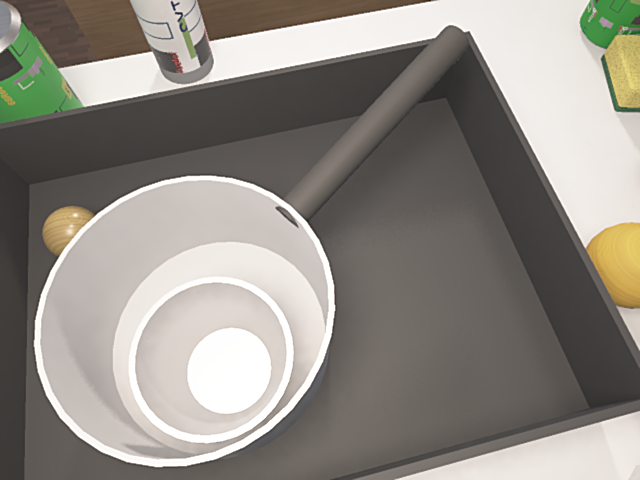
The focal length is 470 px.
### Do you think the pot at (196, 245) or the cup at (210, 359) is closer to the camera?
the cup

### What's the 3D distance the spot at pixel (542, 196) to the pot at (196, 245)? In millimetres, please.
264mm

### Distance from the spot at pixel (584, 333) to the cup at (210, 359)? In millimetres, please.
257mm

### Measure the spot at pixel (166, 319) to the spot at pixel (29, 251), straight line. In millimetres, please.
185mm

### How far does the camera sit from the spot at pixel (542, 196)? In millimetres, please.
328mm

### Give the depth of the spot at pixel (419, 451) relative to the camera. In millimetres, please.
320mm

